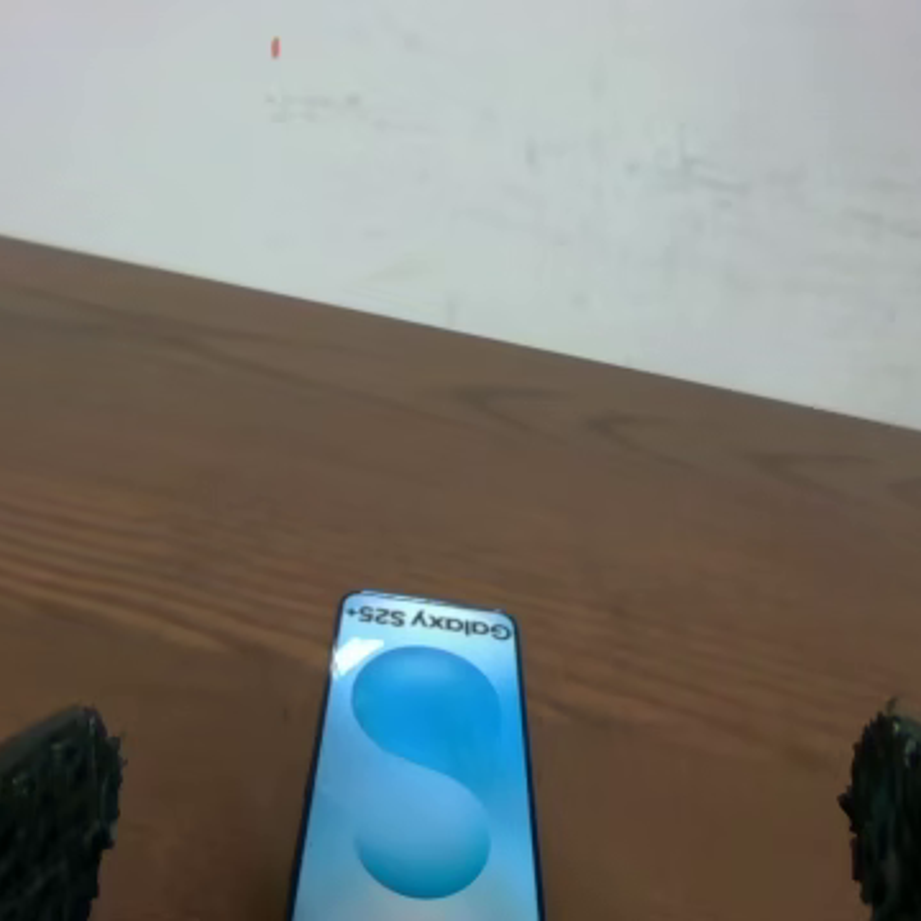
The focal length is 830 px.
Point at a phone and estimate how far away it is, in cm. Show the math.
Location: (420, 814)
Edges: (315, 755), (528, 755)
Size in the image = 528 − 315 = 213 px
True size ≈ 7.4 cm
Distance = focal length × true size ÷ size in the image = 830 × 7.4 ÷ 213 = 28.8 cm
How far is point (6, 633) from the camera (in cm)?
30.7
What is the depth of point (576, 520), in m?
0.443
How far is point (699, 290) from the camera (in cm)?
58.8
